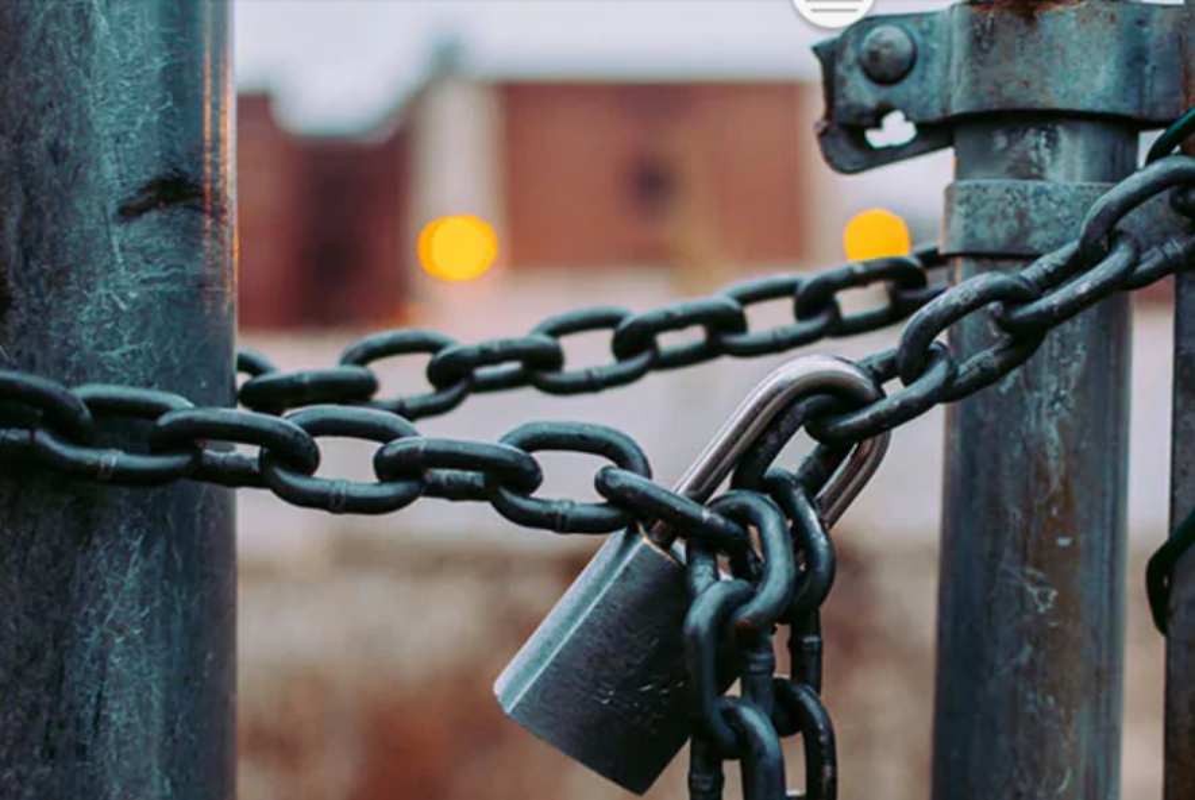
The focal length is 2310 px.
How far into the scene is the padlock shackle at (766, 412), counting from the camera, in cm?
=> 44
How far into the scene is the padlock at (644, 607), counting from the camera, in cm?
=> 44
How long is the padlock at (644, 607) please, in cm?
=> 9
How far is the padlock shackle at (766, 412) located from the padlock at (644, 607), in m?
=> 0.04
